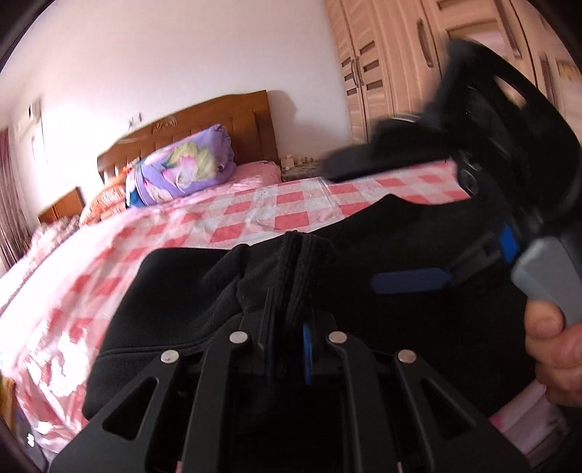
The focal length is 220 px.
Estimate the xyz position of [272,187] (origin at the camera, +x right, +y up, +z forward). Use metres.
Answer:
(-0.045, 0.133, 0.561)

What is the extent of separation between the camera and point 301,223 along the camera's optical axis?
36.6cm

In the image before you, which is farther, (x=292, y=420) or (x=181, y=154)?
(x=181, y=154)

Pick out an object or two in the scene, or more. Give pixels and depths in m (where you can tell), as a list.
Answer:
- pale wardrobe (382, 65): 0.838 m
- black pants (226, 291)
- wooden headboard (218, 116): 1.521 m
- purple floral pillow (181, 170): 1.123 m
- pink checked bedspread (232, 226): 0.405 m

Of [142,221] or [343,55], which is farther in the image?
[343,55]

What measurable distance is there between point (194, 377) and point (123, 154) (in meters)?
2.335

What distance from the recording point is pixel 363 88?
1176mm

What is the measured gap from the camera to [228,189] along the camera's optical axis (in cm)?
110.3

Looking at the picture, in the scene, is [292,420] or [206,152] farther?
[206,152]

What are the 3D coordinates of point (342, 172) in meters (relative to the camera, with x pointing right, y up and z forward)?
(0.023, 0.030, 0.096)

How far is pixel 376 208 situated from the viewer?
0.925ft

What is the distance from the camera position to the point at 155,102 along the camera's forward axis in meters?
1.480

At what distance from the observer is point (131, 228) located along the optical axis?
52.5 centimetres

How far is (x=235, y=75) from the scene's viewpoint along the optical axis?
57.06 inches

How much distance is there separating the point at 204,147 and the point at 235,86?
82.8 cm

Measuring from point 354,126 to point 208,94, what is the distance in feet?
4.069

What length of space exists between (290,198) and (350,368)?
0.434m

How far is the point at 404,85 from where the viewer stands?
0.745 metres
